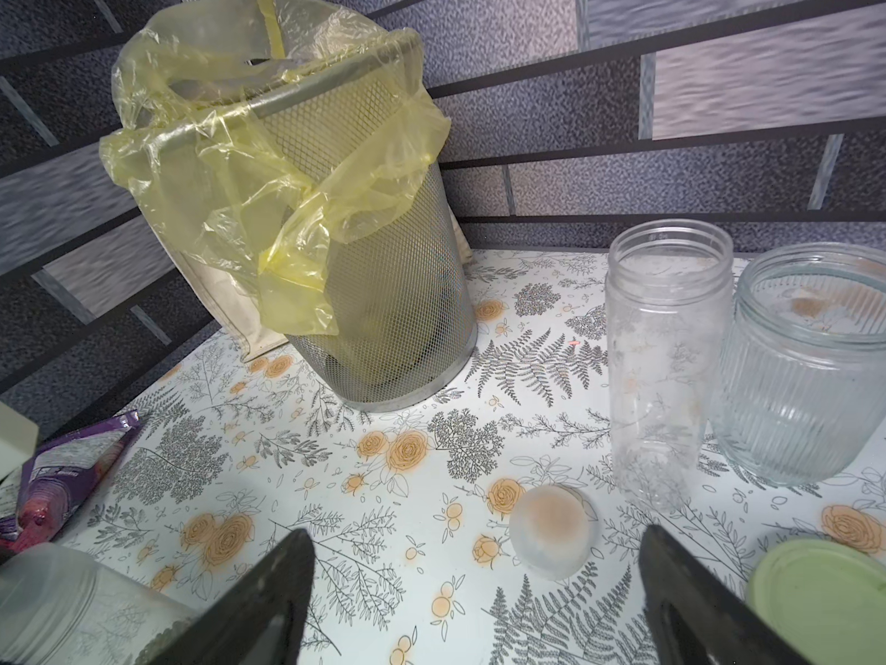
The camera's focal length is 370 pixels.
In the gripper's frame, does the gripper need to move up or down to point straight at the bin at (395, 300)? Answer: In gripper coordinates, the vertical direction toward the bin at (395, 300) is down.
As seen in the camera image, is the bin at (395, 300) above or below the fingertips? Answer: The bin at (395, 300) appears above the fingertips in the camera image.
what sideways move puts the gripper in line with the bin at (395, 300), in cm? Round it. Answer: About 7 centimetres to the left, I think.
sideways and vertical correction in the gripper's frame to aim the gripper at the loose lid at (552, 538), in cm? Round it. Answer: You'd move 6 centimetres to the right and 15 centimetres down.
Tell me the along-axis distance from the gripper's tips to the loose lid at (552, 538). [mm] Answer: Still 116 millimetres.
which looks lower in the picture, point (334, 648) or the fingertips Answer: Point (334, 648) is lower in the picture.
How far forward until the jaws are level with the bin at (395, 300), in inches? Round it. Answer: 9 inches.
